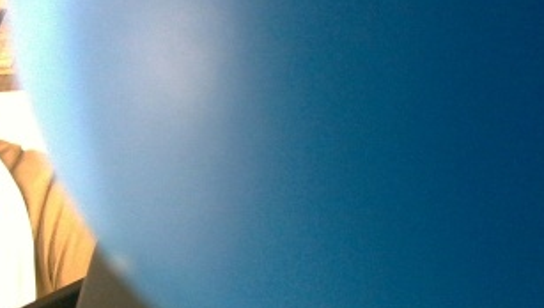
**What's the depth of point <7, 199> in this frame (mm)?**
approx. 348 mm

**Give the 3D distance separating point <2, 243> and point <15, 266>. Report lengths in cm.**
approx. 2.2 cm

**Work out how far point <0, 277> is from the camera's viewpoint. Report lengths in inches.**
approx. 12.4 in

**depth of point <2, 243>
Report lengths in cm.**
approx. 32.6 cm

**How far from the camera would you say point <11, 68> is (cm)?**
approx. 125.4 cm

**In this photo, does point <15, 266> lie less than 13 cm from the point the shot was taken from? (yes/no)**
no

